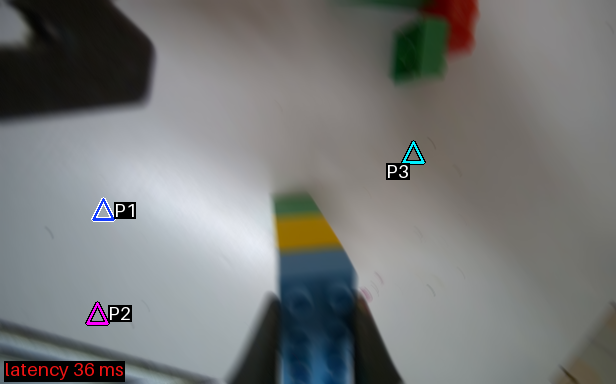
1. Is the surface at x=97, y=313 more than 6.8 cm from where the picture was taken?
Yep
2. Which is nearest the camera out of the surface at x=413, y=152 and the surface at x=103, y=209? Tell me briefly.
Looks like the surface at x=103, y=209.
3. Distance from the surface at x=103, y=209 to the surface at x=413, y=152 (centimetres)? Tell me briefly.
Looks like 24.1 cm.
